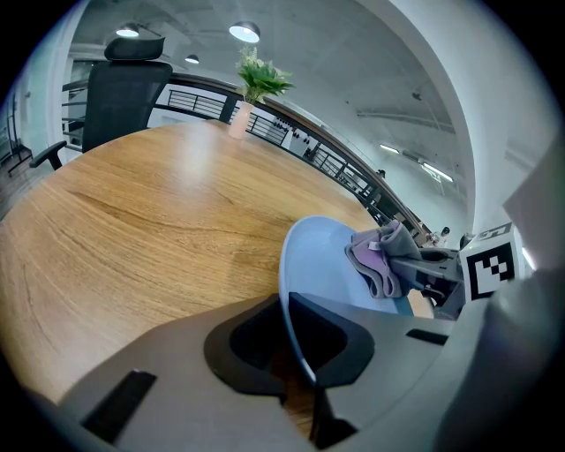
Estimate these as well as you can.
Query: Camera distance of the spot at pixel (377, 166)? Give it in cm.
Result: I'd say 462.8 cm.
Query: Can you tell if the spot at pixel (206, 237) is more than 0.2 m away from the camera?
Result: no
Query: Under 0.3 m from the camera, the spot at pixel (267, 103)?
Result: no
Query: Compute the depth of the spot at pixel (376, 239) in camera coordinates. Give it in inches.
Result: Close to 7.7 in.
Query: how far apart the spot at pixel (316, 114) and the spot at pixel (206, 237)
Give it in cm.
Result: That's roughly 575.8 cm.
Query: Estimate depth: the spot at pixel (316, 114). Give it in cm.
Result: Approximately 392.5 cm.
